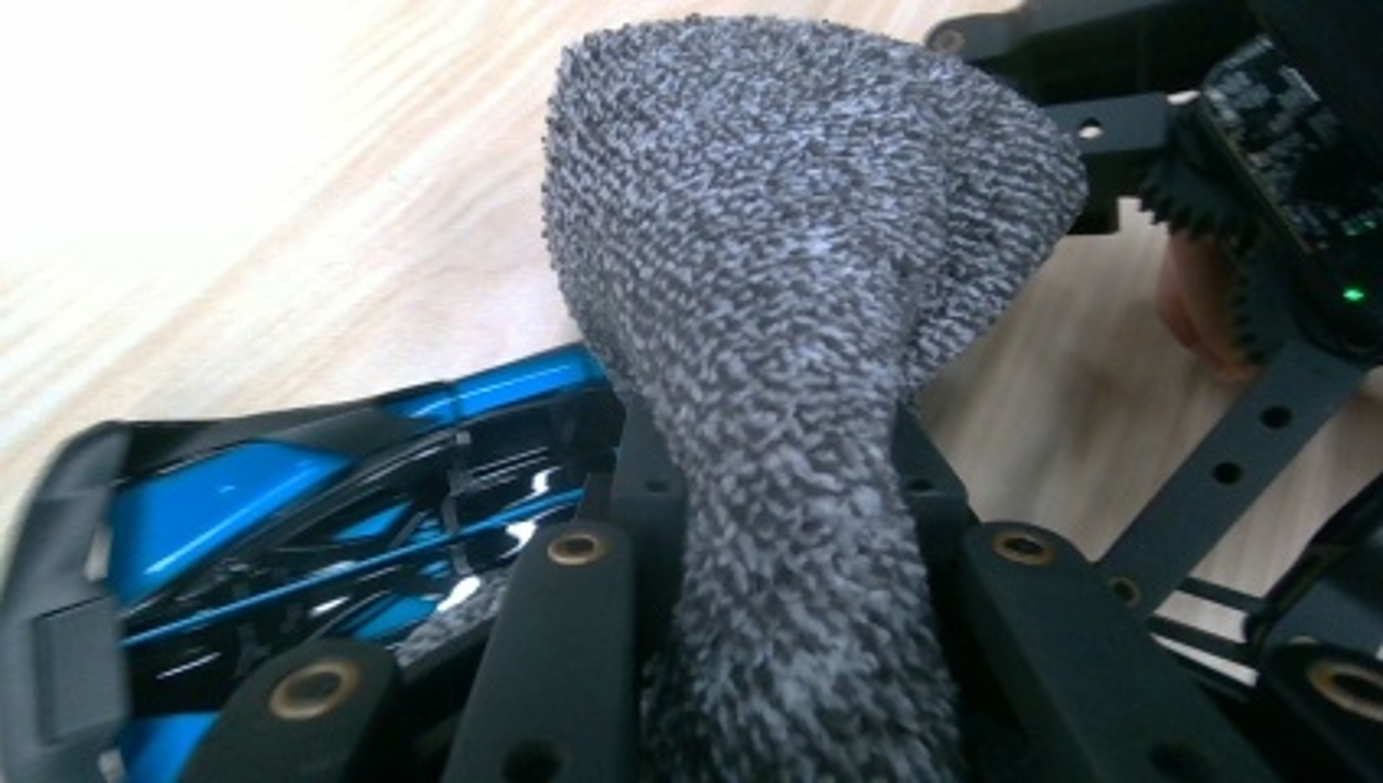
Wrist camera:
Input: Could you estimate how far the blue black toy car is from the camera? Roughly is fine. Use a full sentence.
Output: The estimated depth of the blue black toy car from the camera is 104 millimetres.
